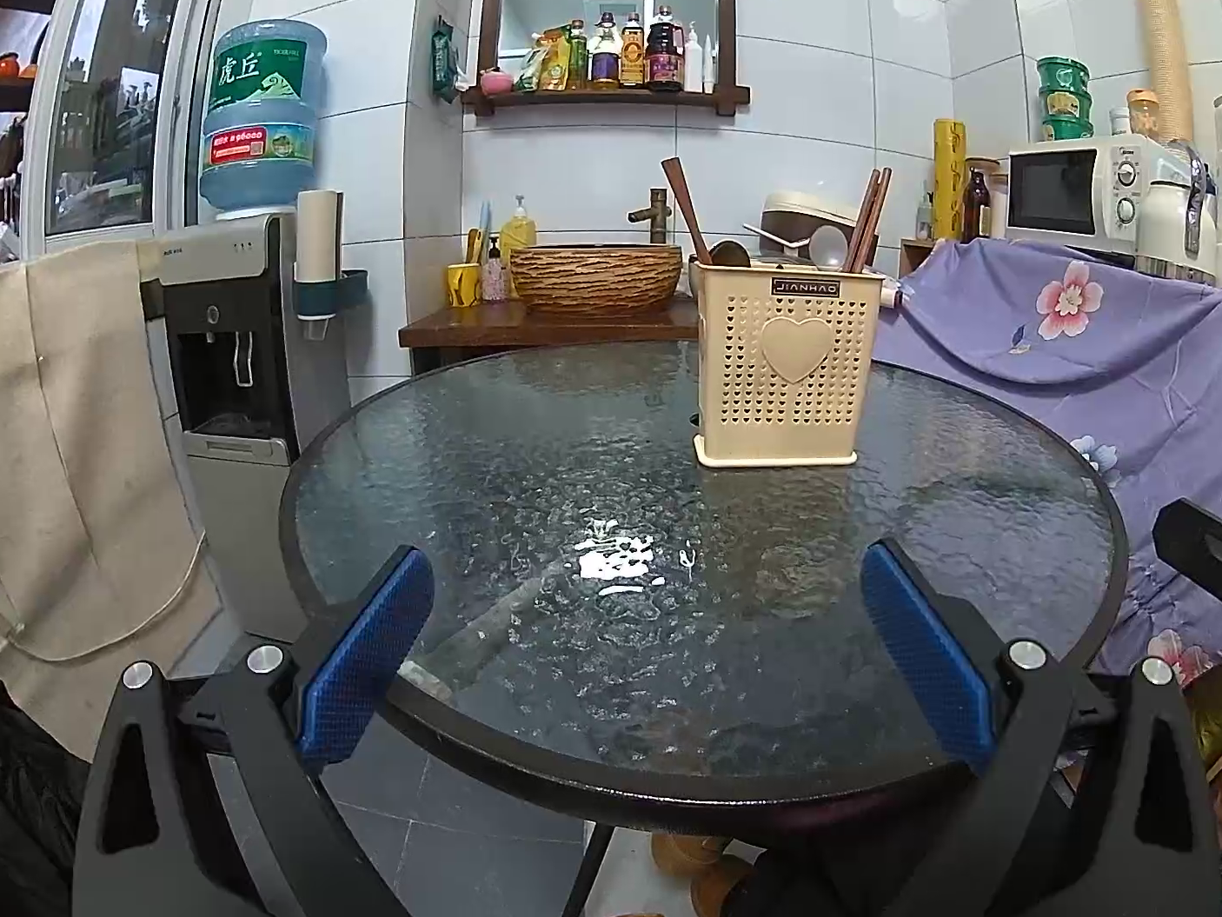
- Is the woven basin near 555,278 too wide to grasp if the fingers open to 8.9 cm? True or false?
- True
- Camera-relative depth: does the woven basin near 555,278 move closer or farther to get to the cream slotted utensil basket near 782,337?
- Closer
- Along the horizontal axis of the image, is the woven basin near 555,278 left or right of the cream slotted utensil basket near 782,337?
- Left
